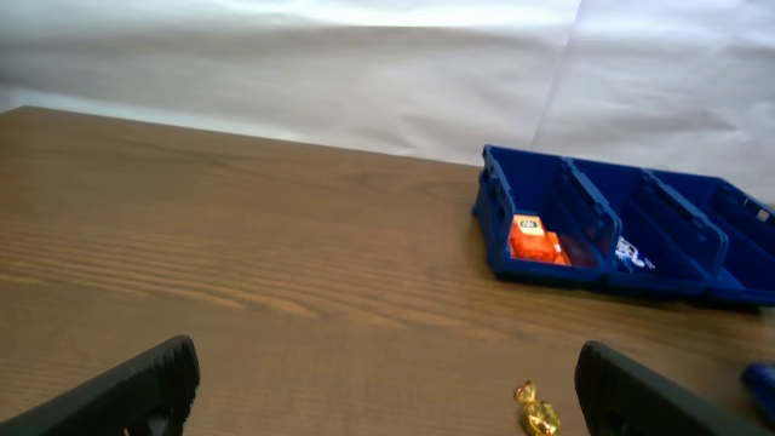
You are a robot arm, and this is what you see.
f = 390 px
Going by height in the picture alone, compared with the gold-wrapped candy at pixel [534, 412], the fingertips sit higher.
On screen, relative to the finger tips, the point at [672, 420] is lower.
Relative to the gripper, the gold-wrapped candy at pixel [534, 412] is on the right.
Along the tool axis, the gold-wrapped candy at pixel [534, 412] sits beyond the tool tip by 4.4 inches.
